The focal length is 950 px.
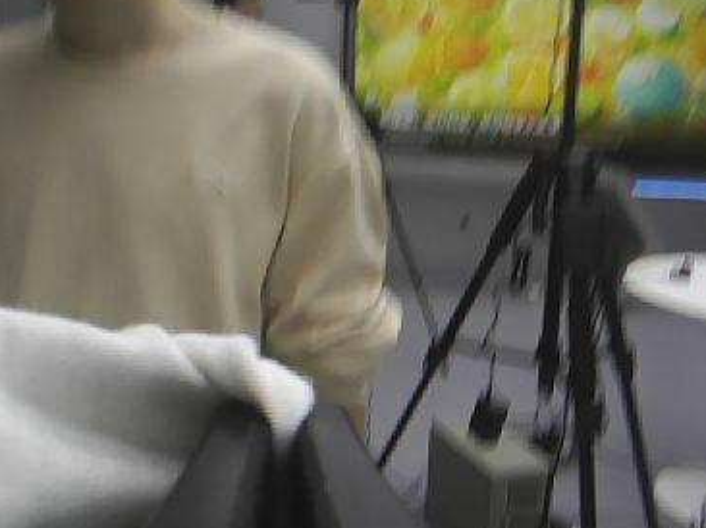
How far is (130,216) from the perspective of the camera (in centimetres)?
85.1

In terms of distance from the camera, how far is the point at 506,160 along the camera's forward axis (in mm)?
4256

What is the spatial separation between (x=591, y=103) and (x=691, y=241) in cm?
77.9

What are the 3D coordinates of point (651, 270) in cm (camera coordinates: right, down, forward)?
(77.9, 1.5, 260.3)

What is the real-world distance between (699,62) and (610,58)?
372 mm

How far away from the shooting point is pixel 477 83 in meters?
4.238

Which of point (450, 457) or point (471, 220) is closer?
point (450, 457)

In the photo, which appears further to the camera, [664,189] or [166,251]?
[664,189]

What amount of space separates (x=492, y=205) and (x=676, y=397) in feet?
3.997

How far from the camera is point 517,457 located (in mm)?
2440

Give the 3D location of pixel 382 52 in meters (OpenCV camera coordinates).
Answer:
(0.134, -0.950, 4.269)

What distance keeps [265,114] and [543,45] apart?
352.5 centimetres

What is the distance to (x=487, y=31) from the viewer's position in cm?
419.8

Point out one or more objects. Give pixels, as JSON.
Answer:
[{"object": "T-shirt", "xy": [43, 438]}]

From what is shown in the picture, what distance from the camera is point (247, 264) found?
88.5 cm

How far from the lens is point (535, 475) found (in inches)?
94.31

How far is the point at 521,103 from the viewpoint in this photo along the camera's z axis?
4227 mm

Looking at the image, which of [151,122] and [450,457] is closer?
[151,122]
